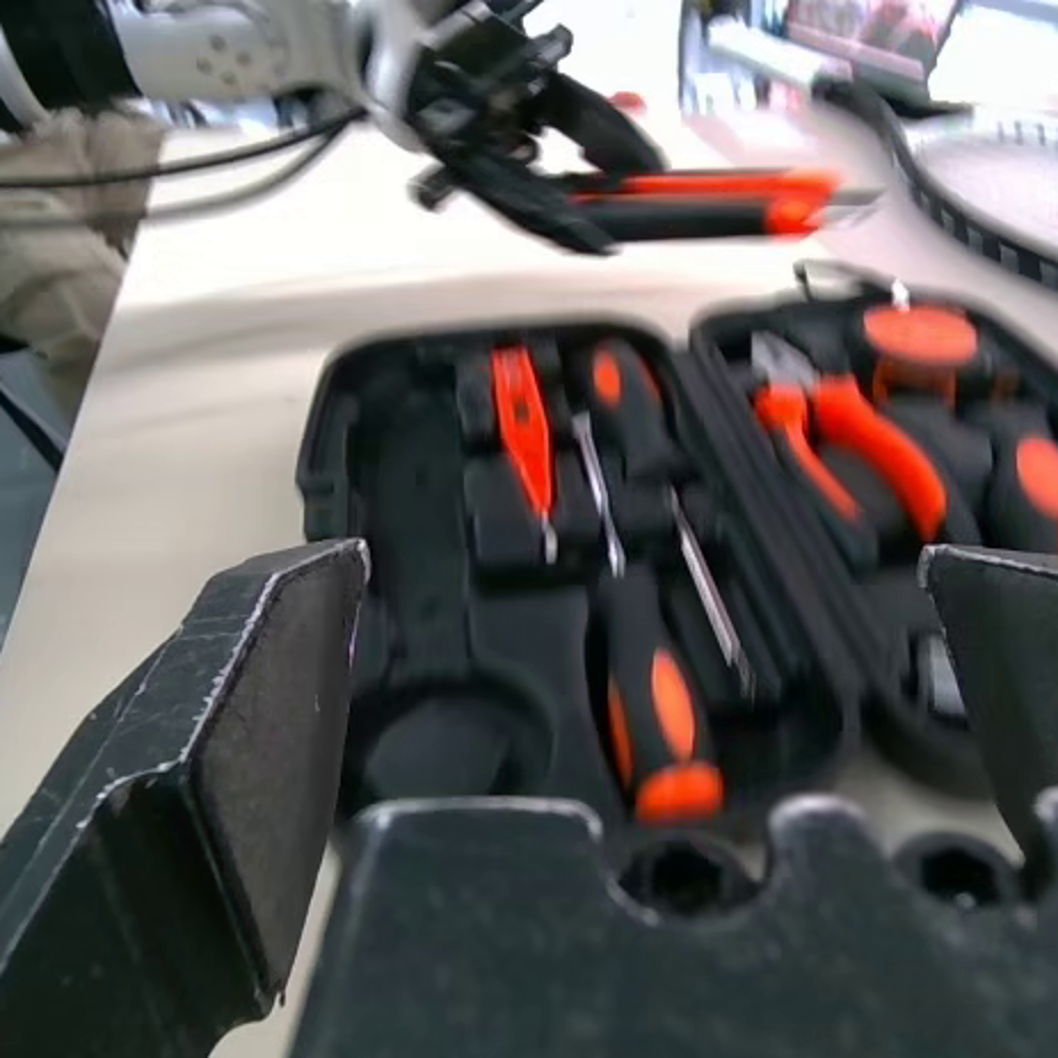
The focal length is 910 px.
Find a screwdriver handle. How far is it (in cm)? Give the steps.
Location: (656, 718)
Edges: (607, 706), (692, 685)
Span in pixels = sqrt((692 - 607)^2 + (706 - 685)^2) = 88 px
Real span ≈ 2.3 cm
Depth = focal length * real span / span in pixels = 910 * 2.3 / 88 = 23.8 cm
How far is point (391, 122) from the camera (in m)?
0.34
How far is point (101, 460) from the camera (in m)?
0.35
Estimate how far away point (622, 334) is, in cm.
38.0
